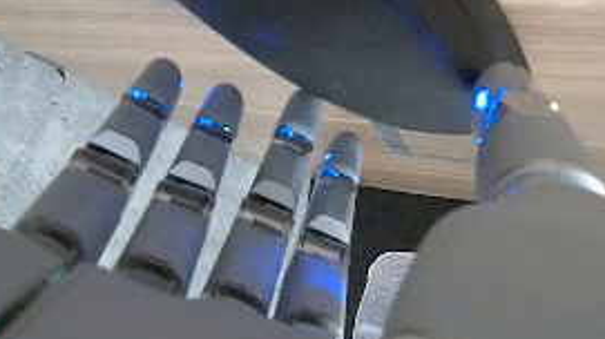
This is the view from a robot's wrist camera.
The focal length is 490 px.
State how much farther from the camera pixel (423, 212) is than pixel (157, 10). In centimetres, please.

42.2

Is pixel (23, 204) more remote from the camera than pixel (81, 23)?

Yes.

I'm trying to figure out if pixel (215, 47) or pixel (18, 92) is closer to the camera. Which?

pixel (215, 47)

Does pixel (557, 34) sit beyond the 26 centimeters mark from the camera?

No.

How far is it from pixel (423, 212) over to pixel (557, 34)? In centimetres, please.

48.4

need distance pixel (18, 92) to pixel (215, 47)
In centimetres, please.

16.6

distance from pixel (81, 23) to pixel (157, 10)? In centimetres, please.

6.0

